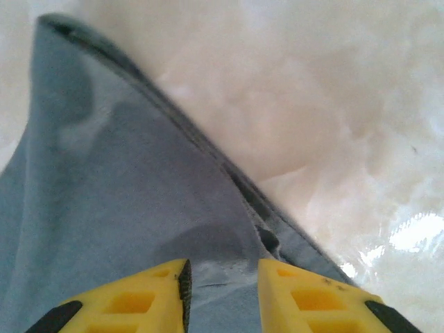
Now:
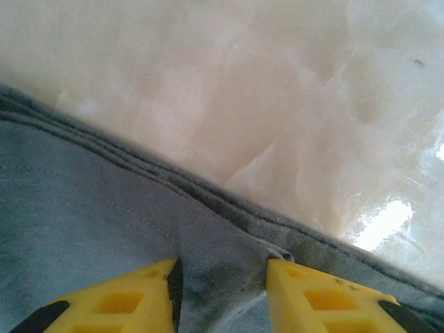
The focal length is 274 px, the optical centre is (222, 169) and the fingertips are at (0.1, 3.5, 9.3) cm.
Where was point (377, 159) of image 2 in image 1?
[369, 202]
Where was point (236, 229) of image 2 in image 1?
[256, 218]
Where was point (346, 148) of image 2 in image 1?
[352, 187]
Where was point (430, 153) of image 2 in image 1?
[403, 209]
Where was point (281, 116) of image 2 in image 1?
[318, 150]
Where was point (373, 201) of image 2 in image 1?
[357, 230]
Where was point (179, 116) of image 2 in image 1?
[248, 124]
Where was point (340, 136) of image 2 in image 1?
[351, 177]
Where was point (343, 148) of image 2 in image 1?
[350, 187]
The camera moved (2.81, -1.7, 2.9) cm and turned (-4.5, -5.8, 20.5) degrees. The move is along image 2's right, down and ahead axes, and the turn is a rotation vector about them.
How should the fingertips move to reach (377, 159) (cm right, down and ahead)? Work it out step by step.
In image 1: (369, 202)
Lens distortion: small
Without the rotation = (369, 202) rotated by (4.5, 5.8, -20.5) degrees = (405, 120)
Disparity in y = 120 - 159 = -39 px
Pixels from centre = 120 - 169 = -49 px
Depth = (focal length * move down - pixels from centre * move ahead) / disparity = (274 * (-1.7) - (-49) * 2.9) / (-39) = (-465.8 - (-142.1)) / (-39) = -323.7 / (-39) = 8.3 cm
Right of the camera = (x - centre x) * depth / focal length = (377 - 222) * 8.3 / 274 = 4.7 cm
Down from the camera = (y - centre y) * depth / focal length = (159 - 169) * 8.3 / 274 = -0.3 cm
Offset = (right, down, depth) - fingertips = (4.7, -0.3, 8.3) - (0.1, 3.5, 9.3) = (4.6, -3.8, -1.0) cm
Between the fingers? no
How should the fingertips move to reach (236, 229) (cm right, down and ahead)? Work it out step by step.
In image 1: (256, 218)
Lens distortion: small
Without the rotation = (256, 218) rotated by (4.5, 5.8, -20.5) degrees = (295, 177)
Disparity in x = 295 - 236 = 59 px
Pixels from centre = 295 - 222 = 73 px
Depth = (focal length * move right - pixels from centre * move ahead) / disparity = (274 * 2.81 - 73 * 2.9) / 59 = (769.94 - 211.7) / 59 = 558.24 / 59 = 9.5 cm
Right of the camera = (x - centre x) * depth / focal length = (236 - 222) * 9.5 / 274 = 0.5 cm
Down from the camera = (y - centre y) * depth / focal length = (229 - 169) * 9.5 / 274 = 2.1 cm
Offset = (right, down, depth) - fingertips = (0.5, 2.1, 9.5) - (0.1, 3.5, 9.3) = (0.4, -1.4, 0.2) cm
Between the fingers? maybe
